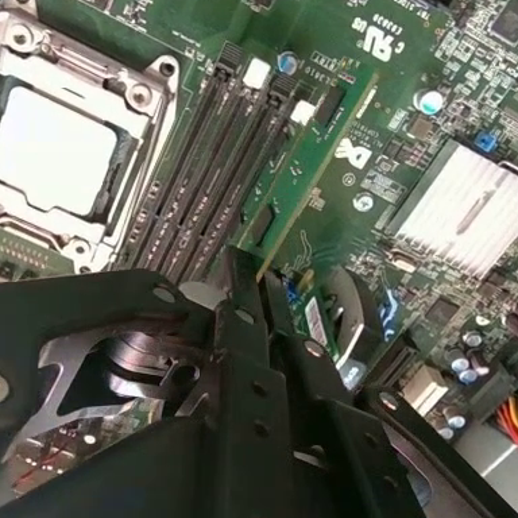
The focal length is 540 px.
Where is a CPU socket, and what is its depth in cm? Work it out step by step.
Position in the image: (65, 128)
Edge pixels: (26, 239), (84, 47)
Apparent size = sqrt((84 - 26)^2 + (239 - 47)^2) = 201 px
Physical size: about 8.2 cm
Distance from the camera = focal length * physical size / apparent size = 540 * 8.2 / 201 = 22.0 cm
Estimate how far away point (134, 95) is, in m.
0.198
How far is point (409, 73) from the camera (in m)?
0.194
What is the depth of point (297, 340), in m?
0.137
